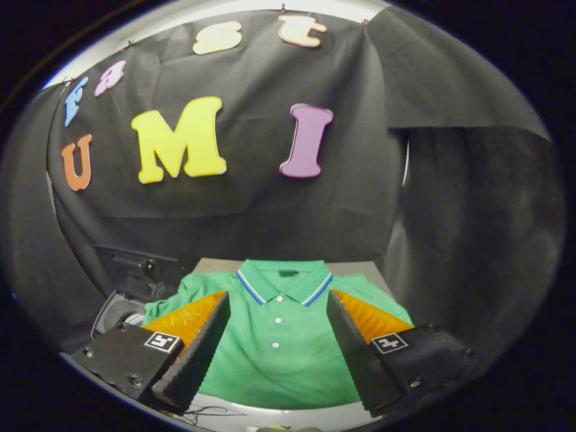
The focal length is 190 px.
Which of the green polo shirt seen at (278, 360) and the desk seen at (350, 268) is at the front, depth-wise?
the green polo shirt
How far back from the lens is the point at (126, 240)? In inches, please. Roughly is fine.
27 inches
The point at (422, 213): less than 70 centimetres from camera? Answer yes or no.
yes
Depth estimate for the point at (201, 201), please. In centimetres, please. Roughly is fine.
65 centimetres
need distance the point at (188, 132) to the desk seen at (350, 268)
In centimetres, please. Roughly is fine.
65 centimetres
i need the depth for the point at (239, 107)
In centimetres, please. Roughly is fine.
51 centimetres
